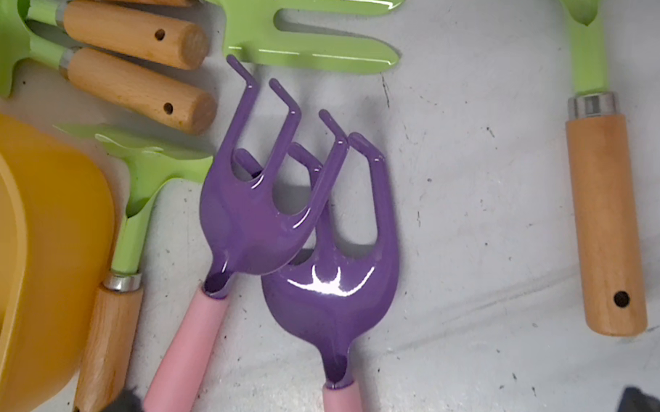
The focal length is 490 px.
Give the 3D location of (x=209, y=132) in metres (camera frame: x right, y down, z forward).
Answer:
(-0.063, -0.038, 0.267)

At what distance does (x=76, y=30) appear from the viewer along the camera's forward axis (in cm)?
27.1

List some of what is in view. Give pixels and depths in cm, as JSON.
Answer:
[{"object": "light green rake", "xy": [594, 101], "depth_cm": 17.7}]

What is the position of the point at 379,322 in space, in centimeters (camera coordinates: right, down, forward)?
(2.4, 4.9, 23.1)

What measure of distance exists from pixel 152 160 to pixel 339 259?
0.113 meters

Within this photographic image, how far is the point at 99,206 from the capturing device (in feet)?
0.923

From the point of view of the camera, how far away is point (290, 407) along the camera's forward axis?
0.265 m

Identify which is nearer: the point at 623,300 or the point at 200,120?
the point at 623,300

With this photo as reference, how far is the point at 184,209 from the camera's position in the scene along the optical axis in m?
0.278

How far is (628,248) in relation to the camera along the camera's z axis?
17.6 cm

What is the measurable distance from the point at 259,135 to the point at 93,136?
0.095 m

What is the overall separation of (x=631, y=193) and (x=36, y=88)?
32.6 centimetres

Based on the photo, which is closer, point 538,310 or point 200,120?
point 538,310

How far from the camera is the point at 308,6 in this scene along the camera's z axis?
232mm

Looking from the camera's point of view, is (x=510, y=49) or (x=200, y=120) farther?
(x=200, y=120)

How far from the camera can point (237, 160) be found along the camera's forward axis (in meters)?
0.258

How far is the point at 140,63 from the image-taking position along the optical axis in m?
0.277

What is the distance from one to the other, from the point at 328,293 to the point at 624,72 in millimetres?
160
